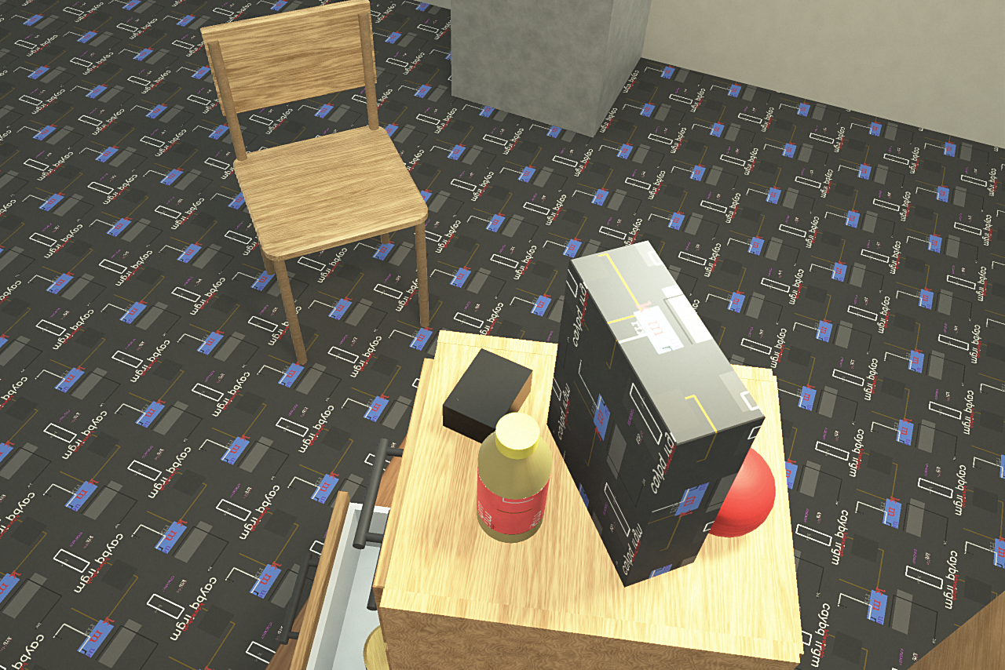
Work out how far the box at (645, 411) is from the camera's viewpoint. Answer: 52.1 centimeters
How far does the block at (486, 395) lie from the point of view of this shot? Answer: 71.6 centimeters
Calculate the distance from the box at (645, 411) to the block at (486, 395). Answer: 22.0 centimeters
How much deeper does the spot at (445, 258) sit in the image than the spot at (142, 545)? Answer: 65.8 centimeters
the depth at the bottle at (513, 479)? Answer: 60.1 centimeters
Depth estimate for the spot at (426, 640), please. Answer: 67.6 centimeters
